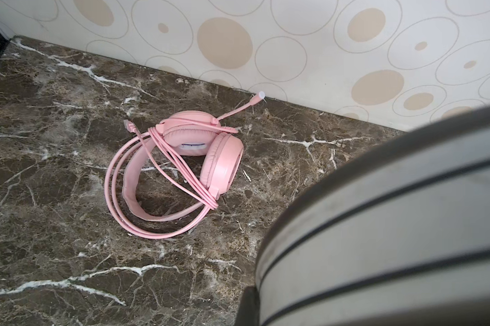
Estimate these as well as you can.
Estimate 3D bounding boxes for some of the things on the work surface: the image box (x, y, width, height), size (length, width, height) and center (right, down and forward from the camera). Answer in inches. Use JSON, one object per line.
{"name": "pink headset", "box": [104, 92, 161, 147], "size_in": [10.1, 7.2, 4.1], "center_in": [-3.8, 0.6, 15.5]}

